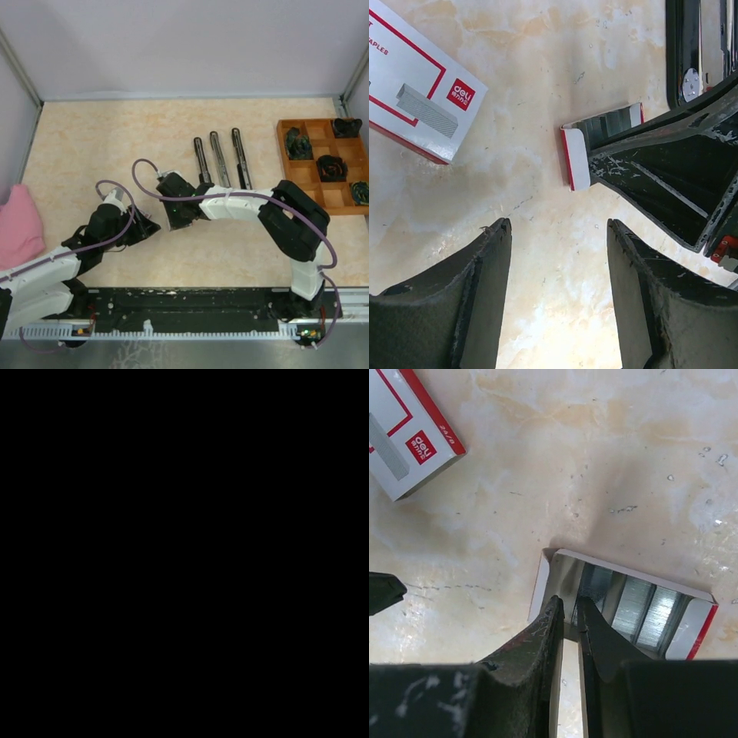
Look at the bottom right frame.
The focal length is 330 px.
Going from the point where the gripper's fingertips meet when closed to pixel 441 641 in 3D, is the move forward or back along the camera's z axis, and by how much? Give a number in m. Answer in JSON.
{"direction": "forward", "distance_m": 0.039}

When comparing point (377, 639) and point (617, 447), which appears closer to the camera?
point (617, 447)

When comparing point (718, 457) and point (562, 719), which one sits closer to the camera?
point (718, 457)

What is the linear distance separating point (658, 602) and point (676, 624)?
0.013 m

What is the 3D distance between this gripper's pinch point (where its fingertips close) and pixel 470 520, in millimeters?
59

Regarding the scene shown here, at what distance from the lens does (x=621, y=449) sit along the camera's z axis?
125 millimetres

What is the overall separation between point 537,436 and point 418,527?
7.4 cm

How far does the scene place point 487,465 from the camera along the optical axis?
142 mm

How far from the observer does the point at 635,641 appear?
0.477 ft

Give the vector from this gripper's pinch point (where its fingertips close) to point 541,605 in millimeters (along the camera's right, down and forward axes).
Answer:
(-14, 2, 1)

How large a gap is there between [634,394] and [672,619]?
3.53 inches

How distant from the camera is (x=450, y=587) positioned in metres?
0.172

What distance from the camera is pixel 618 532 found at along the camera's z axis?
0.137m

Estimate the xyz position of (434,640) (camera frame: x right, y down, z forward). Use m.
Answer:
(-0.066, 0.048, 0.189)

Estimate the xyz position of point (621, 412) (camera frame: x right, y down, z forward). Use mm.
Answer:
(25, -52, 120)

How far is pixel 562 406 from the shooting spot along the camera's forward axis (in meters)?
0.125

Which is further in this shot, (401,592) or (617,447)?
(401,592)

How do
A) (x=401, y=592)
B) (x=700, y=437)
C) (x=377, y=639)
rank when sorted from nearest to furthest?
1. (x=700, y=437)
2. (x=401, y=592)
3. (x=377, y=639)

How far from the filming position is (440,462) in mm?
136

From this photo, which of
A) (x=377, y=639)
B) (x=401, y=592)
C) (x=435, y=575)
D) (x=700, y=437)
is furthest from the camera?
(x=377, y=639)

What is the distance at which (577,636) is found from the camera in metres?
0.150

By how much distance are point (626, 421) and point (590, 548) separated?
0.053m

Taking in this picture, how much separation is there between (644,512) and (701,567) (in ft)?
0.108

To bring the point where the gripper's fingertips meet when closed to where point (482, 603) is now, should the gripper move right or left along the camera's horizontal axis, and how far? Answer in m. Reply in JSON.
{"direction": "left", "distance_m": 0.044}

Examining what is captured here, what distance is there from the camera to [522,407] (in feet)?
0.425

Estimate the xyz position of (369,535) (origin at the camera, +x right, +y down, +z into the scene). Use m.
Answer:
(-0.092, -0.009, 0.174)

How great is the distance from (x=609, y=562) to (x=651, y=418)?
5.9cm
